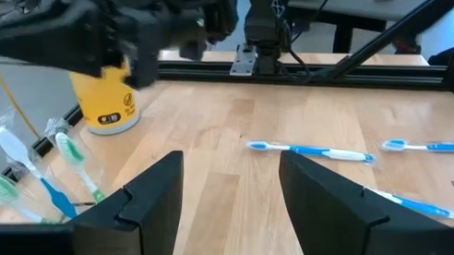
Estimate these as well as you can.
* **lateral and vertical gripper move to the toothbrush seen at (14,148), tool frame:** 16.0 cm left; 5.5 cm down.
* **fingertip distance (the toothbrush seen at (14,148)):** 20.3 cm.
